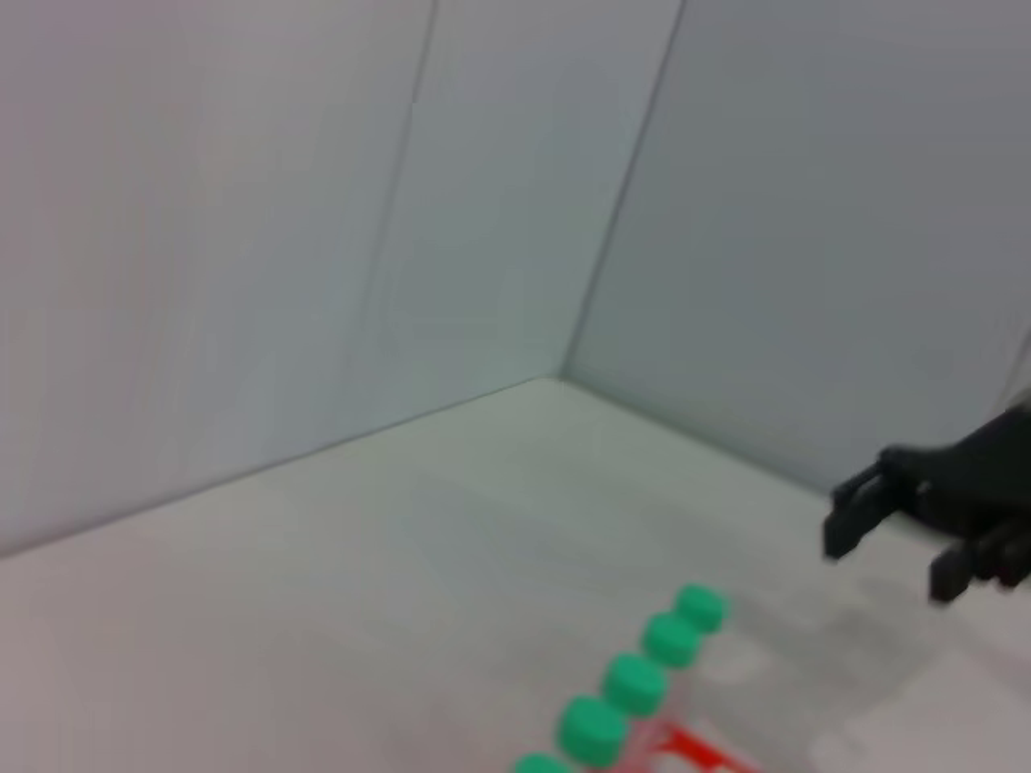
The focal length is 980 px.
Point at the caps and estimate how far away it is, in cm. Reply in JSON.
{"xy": [632, 682], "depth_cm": 33.0}
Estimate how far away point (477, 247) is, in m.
0.764
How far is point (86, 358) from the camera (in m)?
0.482
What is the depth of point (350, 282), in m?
0.639
